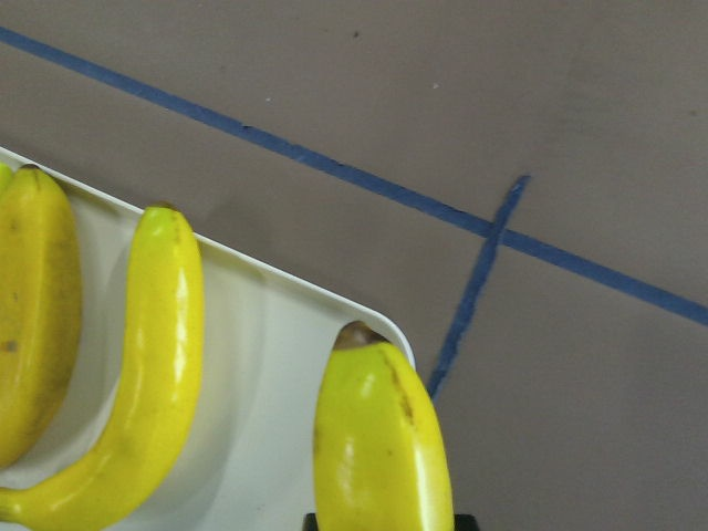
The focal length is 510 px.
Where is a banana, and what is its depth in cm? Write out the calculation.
Position in the image: (379, 461)
Edges: (314, 426), (438, 426)
Size in the image = 438 - 314 = 124 px
True size ~ 3.4 cm
Depth = focal length * true size / size in the image = 510 * 3.4 / 124 = 14.0 cm
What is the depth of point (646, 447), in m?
0.27
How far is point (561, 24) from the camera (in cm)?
31.1
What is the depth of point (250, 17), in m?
0.33
